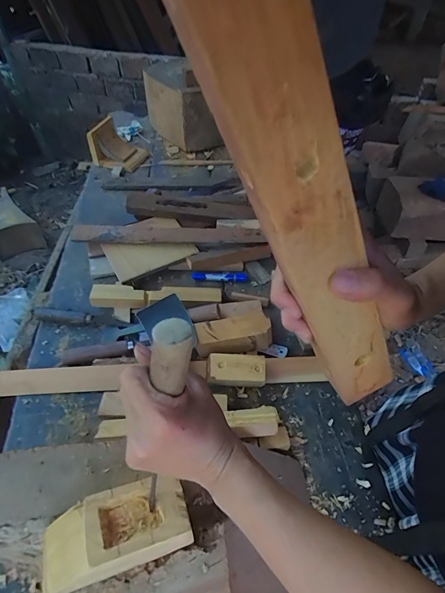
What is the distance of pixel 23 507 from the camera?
15.62 inches

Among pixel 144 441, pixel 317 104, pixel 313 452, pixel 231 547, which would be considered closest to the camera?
pixel 317 104

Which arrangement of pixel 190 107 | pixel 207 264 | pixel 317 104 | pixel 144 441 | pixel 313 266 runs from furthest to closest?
pixel 190 107 → pixel 207 264 → pixel 144 441 → pixel 313 266 → pixel 317 104

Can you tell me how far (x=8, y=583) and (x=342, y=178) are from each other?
2.103ft

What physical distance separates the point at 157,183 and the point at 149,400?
0.98 metres

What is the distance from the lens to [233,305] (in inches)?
28.83

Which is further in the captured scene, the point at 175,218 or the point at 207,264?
the point at 175,218

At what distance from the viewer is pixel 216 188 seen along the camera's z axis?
1.10 meters

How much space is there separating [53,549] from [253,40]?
46.1 cm

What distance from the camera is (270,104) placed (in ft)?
0.53

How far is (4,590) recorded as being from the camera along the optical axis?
1.529ft

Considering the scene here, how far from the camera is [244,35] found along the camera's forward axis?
147 mm

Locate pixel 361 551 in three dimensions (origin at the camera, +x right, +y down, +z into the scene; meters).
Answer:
(0.090, 0.164, 0.224)

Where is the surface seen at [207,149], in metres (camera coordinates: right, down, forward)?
(-0.055, -0.533, 1.260)

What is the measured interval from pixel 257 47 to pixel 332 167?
2.73 inches

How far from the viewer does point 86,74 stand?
1.73m

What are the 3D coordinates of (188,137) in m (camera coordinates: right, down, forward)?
(-0.116, -0.543, 1.190)

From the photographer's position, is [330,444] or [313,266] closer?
[313,266]

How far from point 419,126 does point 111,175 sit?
1342 mm

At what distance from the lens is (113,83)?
180.6 cm

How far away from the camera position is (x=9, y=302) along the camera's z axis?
134.6 centimetres

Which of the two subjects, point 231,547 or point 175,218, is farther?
point 175,218

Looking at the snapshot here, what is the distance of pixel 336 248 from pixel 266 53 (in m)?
0.11
